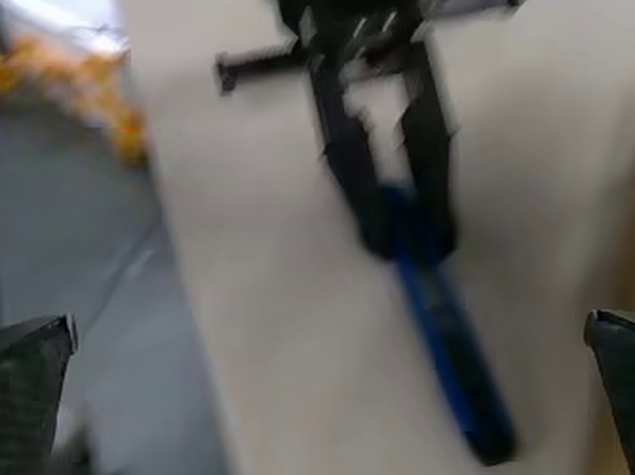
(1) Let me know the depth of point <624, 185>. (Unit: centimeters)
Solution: Measured from the camera, point <624, 185> is 27.5 cm away.
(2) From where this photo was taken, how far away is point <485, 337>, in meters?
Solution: Point <485, 337> lies at roughly 0.233 m from the camera.
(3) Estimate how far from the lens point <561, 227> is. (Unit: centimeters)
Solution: From the viewpoint of this photo, point <561, 227> is 26.3 cm away.
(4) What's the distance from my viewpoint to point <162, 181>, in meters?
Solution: The distance from the camera to point <162, 181> is 0.293 m.
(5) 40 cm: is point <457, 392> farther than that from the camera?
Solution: No
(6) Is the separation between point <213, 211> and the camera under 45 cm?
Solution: Yes
